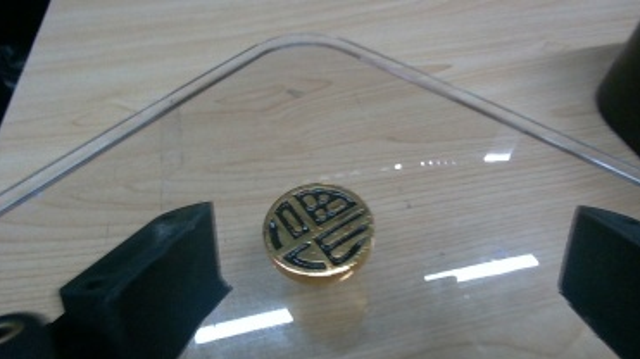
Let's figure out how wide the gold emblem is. 31 mm
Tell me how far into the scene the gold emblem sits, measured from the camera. 111 mm
